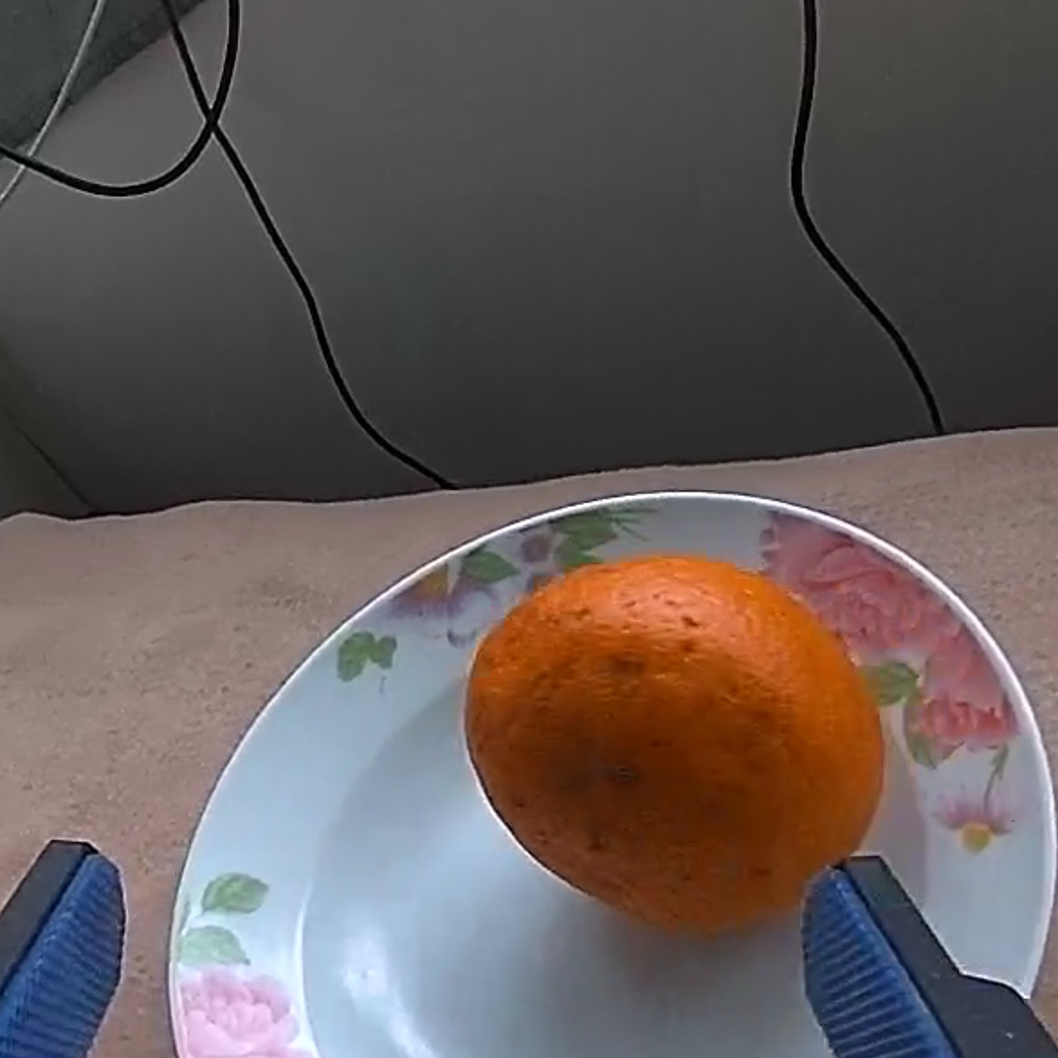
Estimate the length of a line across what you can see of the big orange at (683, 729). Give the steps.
Actual span: about 6.2 cm
Edges: (542, 863), (808, 611)
Span in the image = sqrt((808 - 542)^2 + (863 - 611)^2) = 366 px
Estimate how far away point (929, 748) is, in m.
0.193
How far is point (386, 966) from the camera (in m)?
0.229
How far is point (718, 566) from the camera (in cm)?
18.4
